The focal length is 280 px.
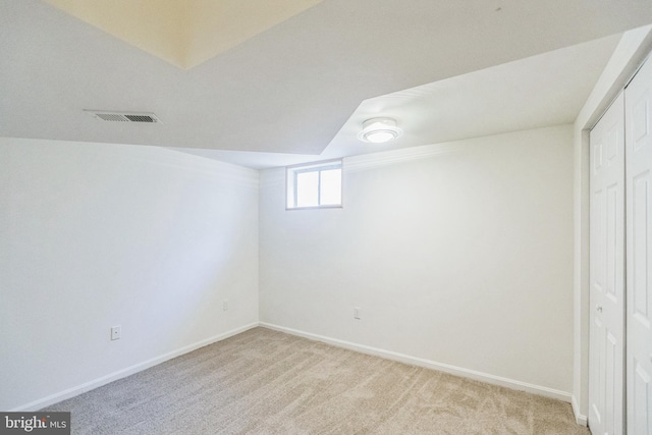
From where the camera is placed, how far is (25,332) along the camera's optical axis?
7.08ft

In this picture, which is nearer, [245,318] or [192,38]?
[192,38]

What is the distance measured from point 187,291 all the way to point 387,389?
240 centimetres

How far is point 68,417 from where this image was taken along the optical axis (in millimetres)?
2104

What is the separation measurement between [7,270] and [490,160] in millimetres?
4052

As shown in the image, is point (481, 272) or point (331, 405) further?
point (481, 272)

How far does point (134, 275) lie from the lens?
9.30ft

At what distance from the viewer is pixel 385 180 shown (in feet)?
10.6

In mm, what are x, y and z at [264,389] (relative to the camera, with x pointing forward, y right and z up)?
(2486, -540, -1509)

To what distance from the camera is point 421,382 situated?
2.62m

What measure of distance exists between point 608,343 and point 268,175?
379 cm

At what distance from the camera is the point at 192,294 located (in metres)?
3.36

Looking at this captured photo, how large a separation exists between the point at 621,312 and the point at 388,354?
215 centimetres

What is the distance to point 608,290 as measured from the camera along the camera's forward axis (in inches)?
65.8

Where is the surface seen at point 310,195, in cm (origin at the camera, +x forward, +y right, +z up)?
(396, -22, 31)

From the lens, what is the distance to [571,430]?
6.56 feet

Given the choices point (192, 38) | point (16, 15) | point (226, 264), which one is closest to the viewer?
point (16, 15)

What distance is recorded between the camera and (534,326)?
8.05ft

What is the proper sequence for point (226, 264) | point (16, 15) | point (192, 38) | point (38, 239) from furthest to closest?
1. point (226, 264)
2. point (38, 239)
3. point (192, 38)
4. point (16, 15)

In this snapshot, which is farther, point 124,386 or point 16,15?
point 124,386

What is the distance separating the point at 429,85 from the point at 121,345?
3.43 meters

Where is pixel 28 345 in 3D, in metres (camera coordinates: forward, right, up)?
(2.17, -2.28, -0.98)

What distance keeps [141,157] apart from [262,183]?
1.64m
